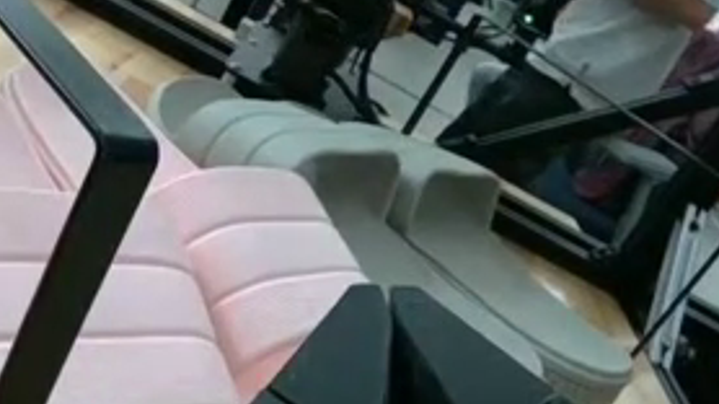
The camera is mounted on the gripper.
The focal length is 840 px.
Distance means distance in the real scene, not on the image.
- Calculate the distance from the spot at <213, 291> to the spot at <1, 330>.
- Straight line: 8.3 centimeters.
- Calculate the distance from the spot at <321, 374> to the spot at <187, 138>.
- Straight line: 33.6 centimeters.
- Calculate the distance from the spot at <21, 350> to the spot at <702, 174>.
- Straight line: 72.5 centimeters.
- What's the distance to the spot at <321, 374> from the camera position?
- The camera is 7.8 centimeters from the spot at <321, 374>.
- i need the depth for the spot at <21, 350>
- 12.9 centimeters.
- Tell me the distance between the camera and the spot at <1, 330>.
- Approximately 19.4 centimeters.
